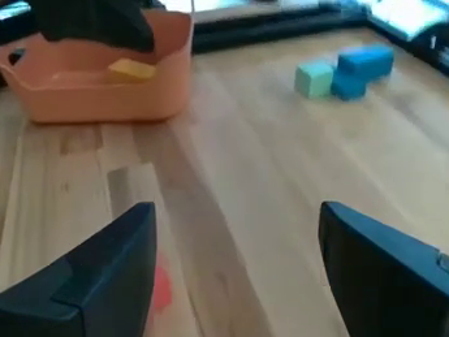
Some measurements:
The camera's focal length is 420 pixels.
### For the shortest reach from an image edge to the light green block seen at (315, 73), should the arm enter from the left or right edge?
Right

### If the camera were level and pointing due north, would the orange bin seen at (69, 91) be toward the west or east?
West

